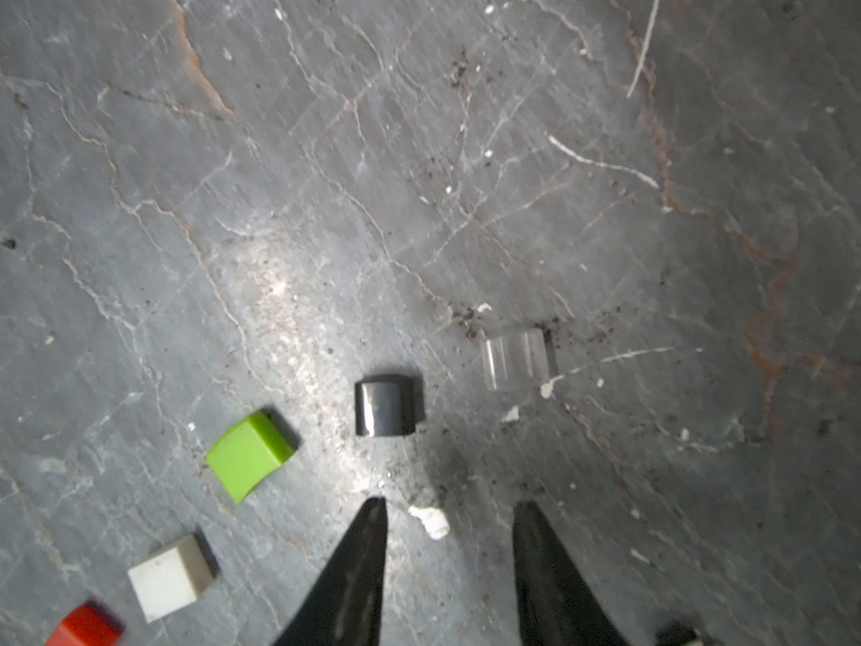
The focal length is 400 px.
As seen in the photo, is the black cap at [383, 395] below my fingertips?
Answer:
No
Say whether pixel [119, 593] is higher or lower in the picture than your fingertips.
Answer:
Lower
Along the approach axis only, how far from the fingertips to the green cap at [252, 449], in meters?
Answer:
About 0.021 meters
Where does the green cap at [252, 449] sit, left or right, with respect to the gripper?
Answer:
Left
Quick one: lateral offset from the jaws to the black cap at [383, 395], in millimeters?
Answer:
21 millimeters left
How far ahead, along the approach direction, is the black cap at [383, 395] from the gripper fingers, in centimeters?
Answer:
About 2.5 centimeters
